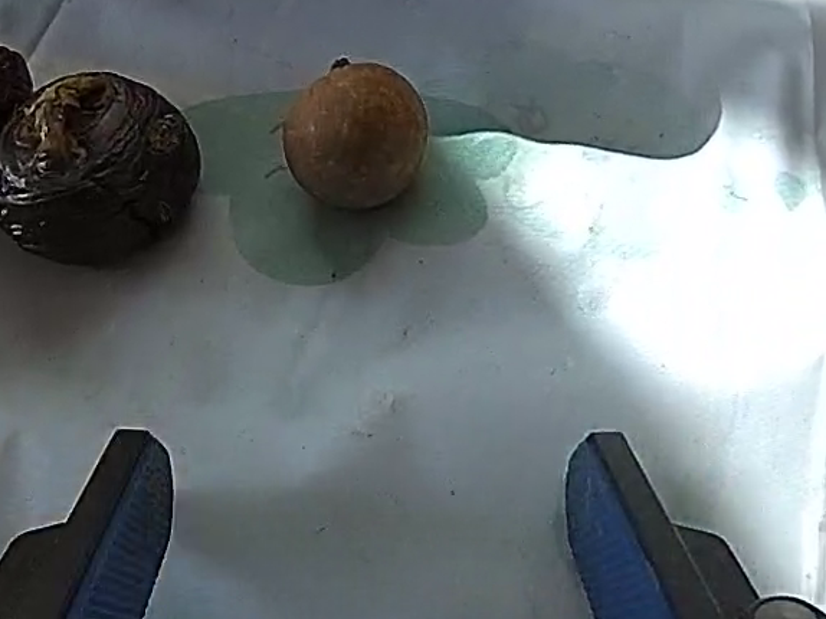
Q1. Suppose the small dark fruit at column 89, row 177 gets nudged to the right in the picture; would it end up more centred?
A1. Yes.

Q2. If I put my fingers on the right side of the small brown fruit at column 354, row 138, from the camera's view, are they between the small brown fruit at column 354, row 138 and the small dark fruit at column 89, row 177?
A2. No.

